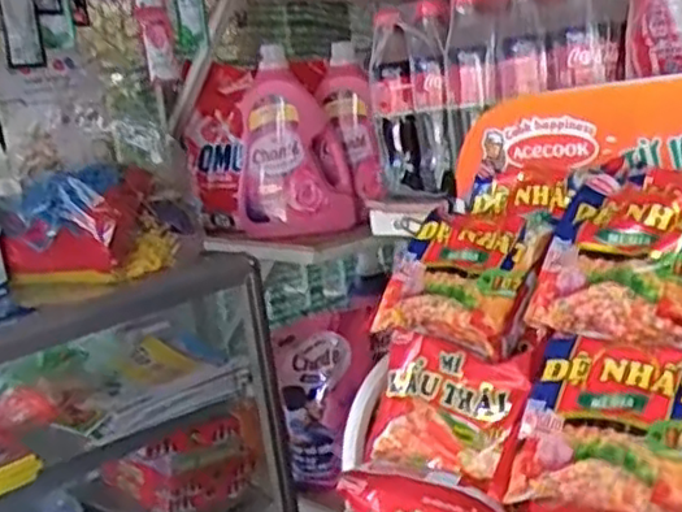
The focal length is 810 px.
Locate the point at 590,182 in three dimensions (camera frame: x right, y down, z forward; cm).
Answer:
(17.8, -5.2, 57.9)

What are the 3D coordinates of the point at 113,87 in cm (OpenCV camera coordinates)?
(-37.0, -27.4, 133.0)

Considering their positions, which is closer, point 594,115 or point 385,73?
point 594,115

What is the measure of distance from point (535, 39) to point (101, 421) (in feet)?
2.666

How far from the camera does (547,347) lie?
0.532 meters

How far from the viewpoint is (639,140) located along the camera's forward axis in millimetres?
604

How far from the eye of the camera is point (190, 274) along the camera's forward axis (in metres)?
1.376

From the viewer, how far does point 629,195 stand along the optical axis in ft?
1.797

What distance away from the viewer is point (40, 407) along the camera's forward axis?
1.214m

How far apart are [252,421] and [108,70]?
0.630 m

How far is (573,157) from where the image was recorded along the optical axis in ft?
2.107

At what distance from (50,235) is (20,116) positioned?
20.2cm

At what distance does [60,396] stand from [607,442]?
95.2 cm

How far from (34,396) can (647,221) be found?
0.966 metres

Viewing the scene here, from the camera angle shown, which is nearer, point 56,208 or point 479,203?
point 479,203

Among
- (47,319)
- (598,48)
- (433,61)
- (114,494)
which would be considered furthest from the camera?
(114,494)

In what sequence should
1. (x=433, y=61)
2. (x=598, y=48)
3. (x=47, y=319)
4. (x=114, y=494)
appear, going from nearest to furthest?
1. (x=598, y=48)
2. (x=433, y=61)
3. (x=47, y=319)
4. (x=114, y=494)

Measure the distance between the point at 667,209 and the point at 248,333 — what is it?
894mm

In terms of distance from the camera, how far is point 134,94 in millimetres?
1327

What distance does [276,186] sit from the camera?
1651 mm

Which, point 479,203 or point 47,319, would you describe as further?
point 47,319

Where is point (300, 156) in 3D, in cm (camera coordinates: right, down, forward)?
(-8.2, -20.2, 165.8)

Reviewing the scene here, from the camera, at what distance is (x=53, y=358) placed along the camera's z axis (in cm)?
123.9
